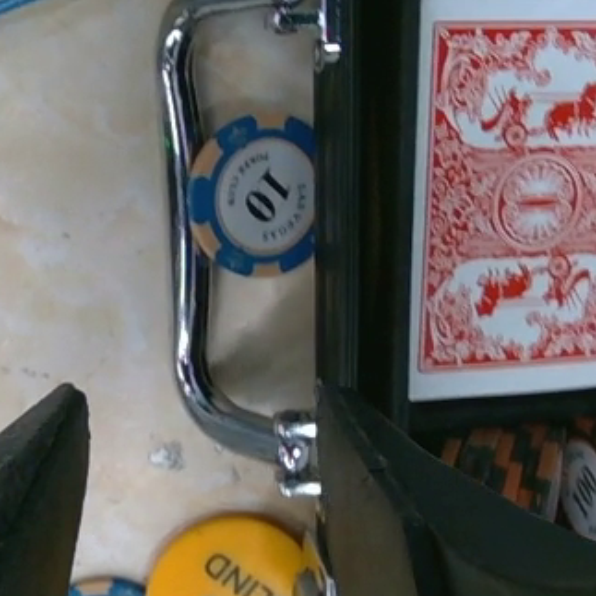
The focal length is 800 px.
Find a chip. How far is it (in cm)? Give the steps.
Location: (251, 178)
Edge pixels: (251, 115), (251, 275)
Span in the image = 275 − 115 = 160 px
Physical span ≈ 3.8 cm
Distance from the camera = focal length × physical span / span in the image = 800 × 3.8 / 160 = 19.0 cm
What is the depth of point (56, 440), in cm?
11.6
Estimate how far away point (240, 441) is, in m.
0.193
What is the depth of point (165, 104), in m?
0.185
